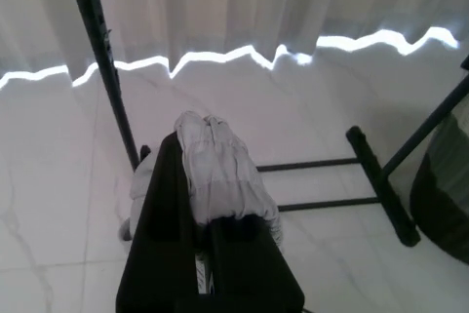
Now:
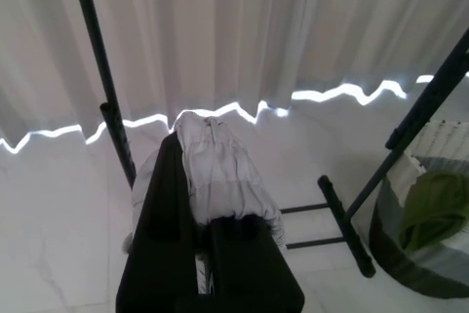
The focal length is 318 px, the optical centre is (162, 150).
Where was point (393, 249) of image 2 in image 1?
[451, 209]
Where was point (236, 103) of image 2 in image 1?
[250, 47]
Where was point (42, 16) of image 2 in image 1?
out of view
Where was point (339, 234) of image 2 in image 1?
[373, 194]
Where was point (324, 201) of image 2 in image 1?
[353, 156]
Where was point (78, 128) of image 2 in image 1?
[64, 69]
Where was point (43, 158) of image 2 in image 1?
[21, 100]
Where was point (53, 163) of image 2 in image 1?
[32, 106]
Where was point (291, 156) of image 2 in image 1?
[313, 106]
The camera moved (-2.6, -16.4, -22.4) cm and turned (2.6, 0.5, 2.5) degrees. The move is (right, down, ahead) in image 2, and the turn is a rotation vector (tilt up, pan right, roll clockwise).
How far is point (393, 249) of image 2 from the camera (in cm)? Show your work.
In image 1: (451, 209)
Lens distortion: small
Corrected for the turn = (451, 209) rotated by (-2.6, -0.5, -2.5) degrees = (451, 211)
Parallax in x = 451 - 393 = 58 px
Pixels from centre = 451 - 162 = 289 px
Depth = (focal length × move right - pixels from centre × move ahead) / parallax = (318 × (-2.6) - 289 × (-22.4)) / 58 = (-826.8 - (-6473.6)) / 58 = 5646.8 / 58 = 97.4 cm
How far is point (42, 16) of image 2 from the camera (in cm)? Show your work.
In image 1: out of view, so can't triangulate
Depth ≈ 116.1 cm
